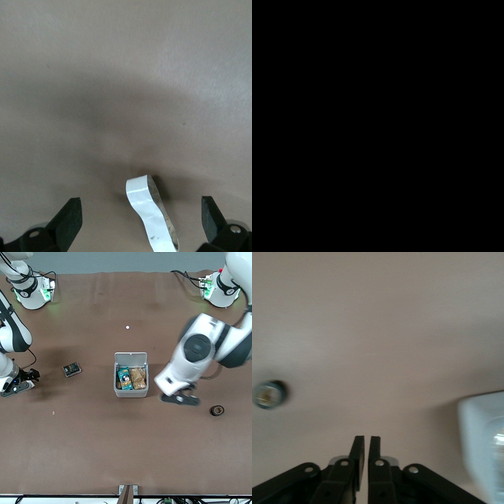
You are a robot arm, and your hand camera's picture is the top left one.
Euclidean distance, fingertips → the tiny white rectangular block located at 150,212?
1.3 centimeters
